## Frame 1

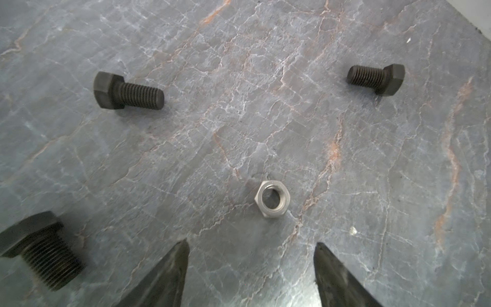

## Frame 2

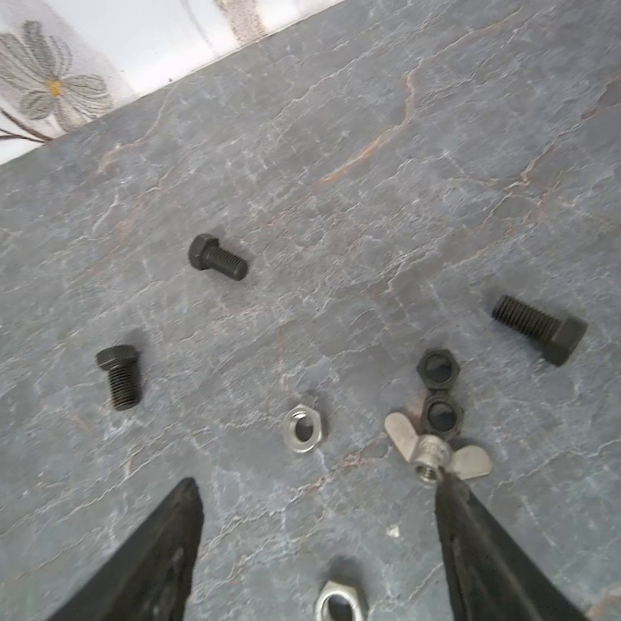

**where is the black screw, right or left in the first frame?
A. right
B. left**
B

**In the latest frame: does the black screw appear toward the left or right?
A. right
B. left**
B

